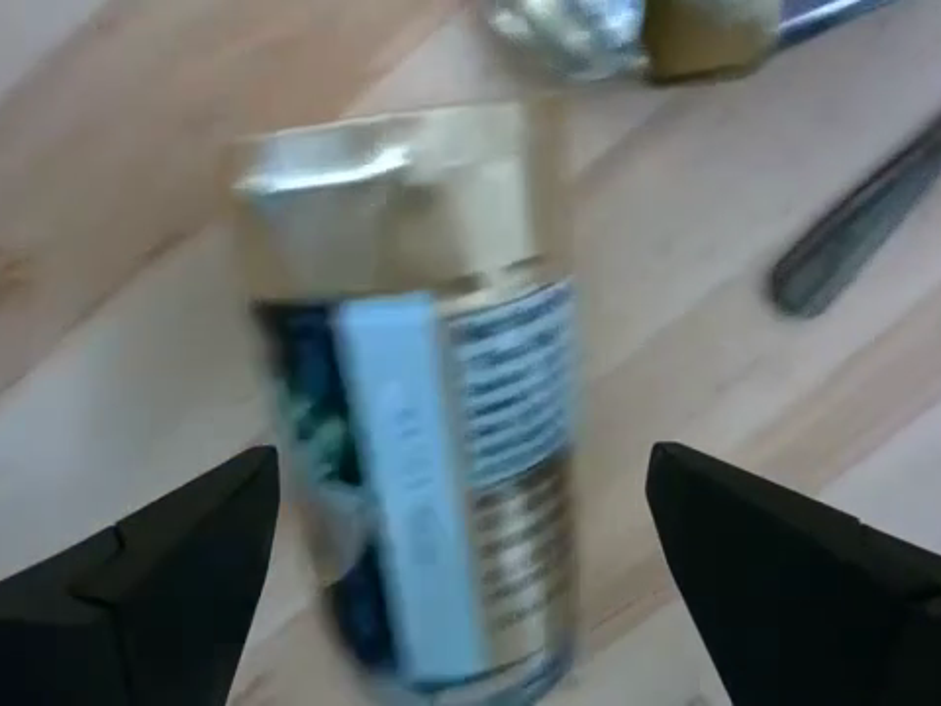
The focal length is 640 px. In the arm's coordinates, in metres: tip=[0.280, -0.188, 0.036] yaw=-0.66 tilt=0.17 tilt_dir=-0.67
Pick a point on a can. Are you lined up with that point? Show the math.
Can: pixel (422, 373)
Where the gripper would land: (466, 469)
Error right in the image ≈ -0.010 m
Error up in the image ≈ 0.023 m
Image right, in the arm's axes = (cos(yaw), sin(yaw)) = (cos(-0.66), sin(-0.66)) = (0.790, -0.613)
Image up, in the arm's axes = (-sin(yaw), cos(yaw)) = (0.613, 0.790)
Move = error right × image right + error up × image up = -0.010 × (0.790, -0.613) + 0.023 × (0.613, 0.790) = (0.006, 0.024) m
New position = tip + move = (0.280, -0.188) + (0.006, 0.024) = (0.286, -0.164) m
Length of the move = √(0.006² + 0.024²) = 0.025 m
Lined up (within 0.02 m)? 0.025 ≥ 0.02, so no
